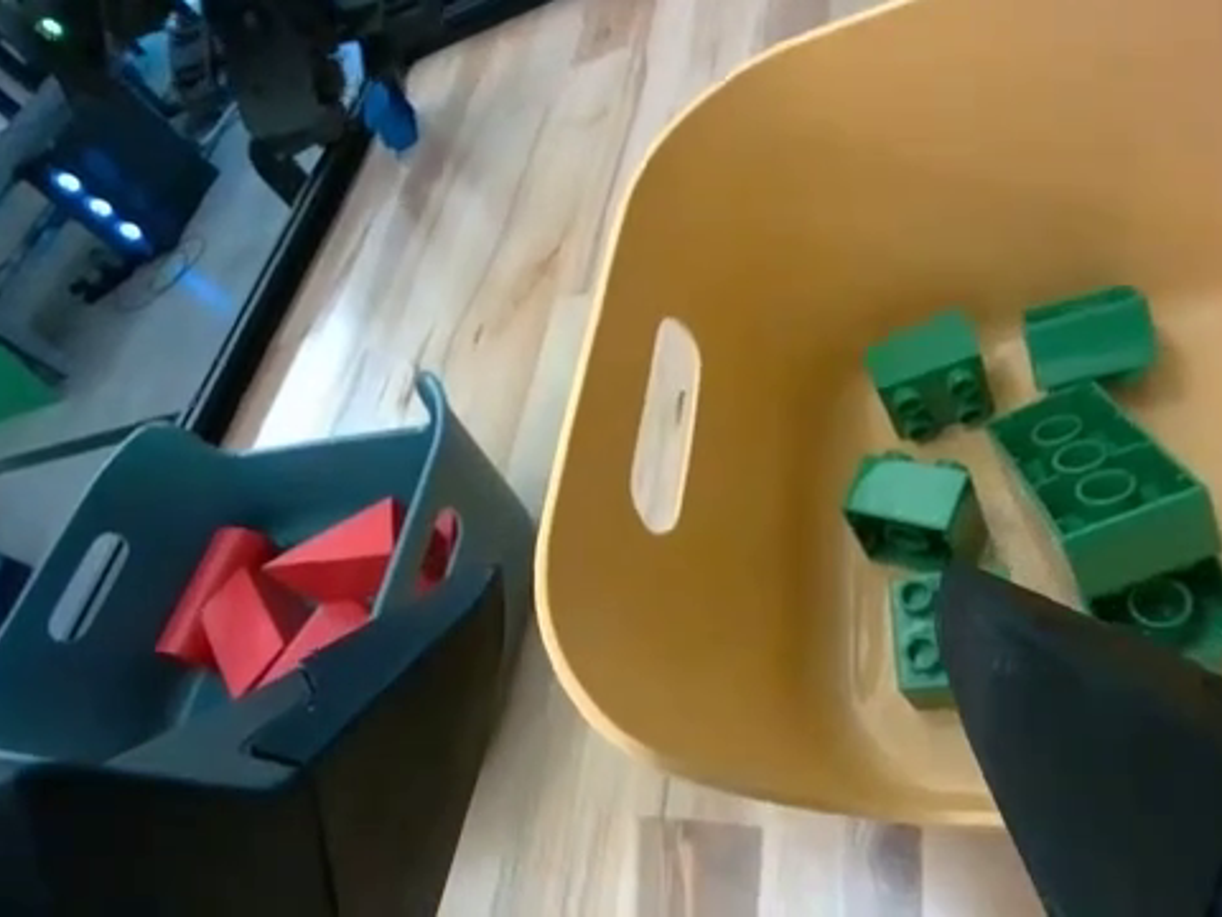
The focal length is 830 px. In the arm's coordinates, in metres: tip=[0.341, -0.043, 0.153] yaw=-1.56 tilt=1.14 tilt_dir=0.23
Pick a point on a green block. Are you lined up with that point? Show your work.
Green block: pixel (925, 365)
Going straight down, the gripper lands at: (937, 888)
Offset right in the image ≈ 0.035 m
Offset up in the image ≈ 0.131 m
Image right, in the arm's axes = (cos(yaw), sin(yaw)) = (cos(-1.56), sin(-1.56)) = (0.011, -1.000)
Image up, in the arm's axes = (-sin(yaw), cos(yaw)) = (1.000, 0.011)
Move = offset right × image right + offset up × image up = 0.035 × (0.011, -1.000) + 0.131 × (1.000, 0.011) = (0.131, -0.034) m
New position = tip + move = (0.341, -0.043) + (0.131, -0.034) = (0.472, -0.077) m
Length of the move = √(0.131² + (-0.034)²) = 0.135 m
Lined up (within 0.02 m)? 0.135 ≥ 0.02, so no
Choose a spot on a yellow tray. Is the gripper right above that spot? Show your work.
Yellow tray: pixel (986, 154)
Going straight down, the gripper lands at: (937, 888)
Offset right in the image ≈ 0.068 m
Offset up in the image ≈ 0.157 m
Image right, in the arm's axes = (cos(yaw), sin(yaw)) = (cos(-1.56), sin(-1.56)) = (0.011, -1.000)
Image up, in the arm's axes = (-sin(yaw), cos(yaw)) = (1.000, 0.011)
Move = offset right × image right + offset up × image up = 0.068 × (0.011, -1.000) + 0.157 × (1.000, 0.011) = (0.158, -0.066) m
New position = tip + move = (0.341, -0.043) + (0.158, -0.066) = (0.499, -0.109) m
Length of the move = √(0.158² + (-0.066)²) = 0.171 m
Lined up (within 0.02 m)? 0.171 ≥ 0.02, so no
